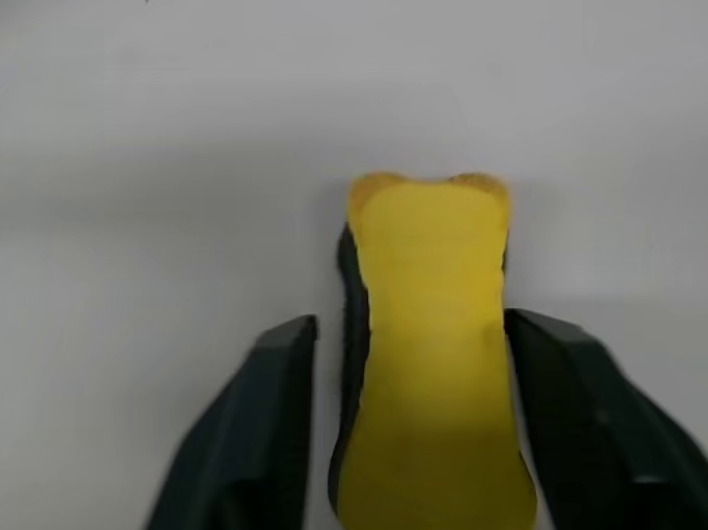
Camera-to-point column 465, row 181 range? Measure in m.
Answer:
0.112 meters
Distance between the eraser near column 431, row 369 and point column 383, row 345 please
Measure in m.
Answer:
0.009 meters
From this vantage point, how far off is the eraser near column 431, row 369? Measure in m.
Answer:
0.091 meters
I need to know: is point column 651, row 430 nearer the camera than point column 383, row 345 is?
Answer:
yes
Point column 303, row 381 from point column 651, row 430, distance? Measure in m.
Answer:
0.053 meters
